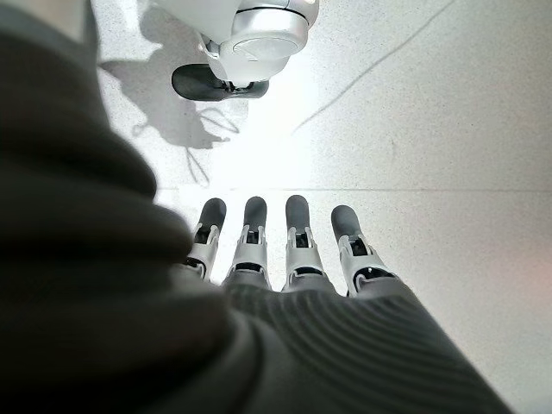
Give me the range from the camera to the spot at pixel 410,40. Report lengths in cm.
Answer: 53.4 cm
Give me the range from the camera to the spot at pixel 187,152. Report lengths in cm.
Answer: 52.4 cm
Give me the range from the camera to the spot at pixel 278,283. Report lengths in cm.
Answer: 60.2 cm
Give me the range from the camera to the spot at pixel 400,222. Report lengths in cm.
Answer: 59.9 cm
